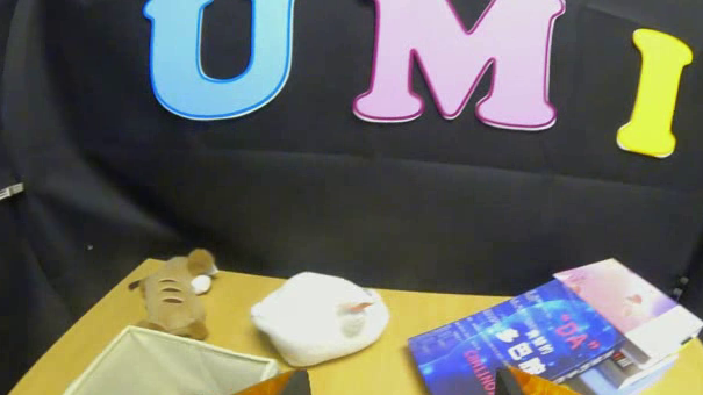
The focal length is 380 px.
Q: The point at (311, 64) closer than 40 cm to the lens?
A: nope
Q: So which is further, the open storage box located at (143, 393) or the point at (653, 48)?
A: the point at (653, 48)
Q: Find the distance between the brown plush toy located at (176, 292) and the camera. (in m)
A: 0.60 m
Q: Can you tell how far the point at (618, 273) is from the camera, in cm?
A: 53 cm
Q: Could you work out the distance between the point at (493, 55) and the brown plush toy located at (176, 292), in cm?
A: 72 cm
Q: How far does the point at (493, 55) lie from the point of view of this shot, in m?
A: 0.59 m
